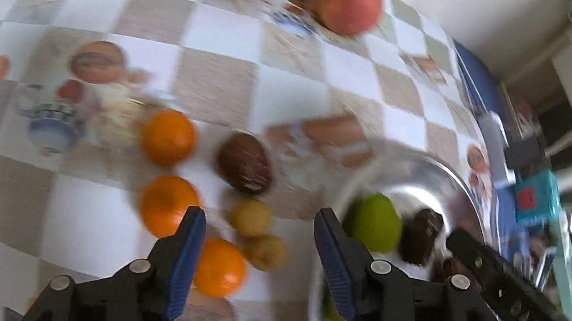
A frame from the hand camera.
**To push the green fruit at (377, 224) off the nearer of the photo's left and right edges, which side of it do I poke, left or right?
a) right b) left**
b

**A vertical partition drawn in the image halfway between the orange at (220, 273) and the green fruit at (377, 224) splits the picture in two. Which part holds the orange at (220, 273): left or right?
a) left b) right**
a

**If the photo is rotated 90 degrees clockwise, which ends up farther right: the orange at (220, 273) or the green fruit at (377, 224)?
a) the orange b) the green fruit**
b

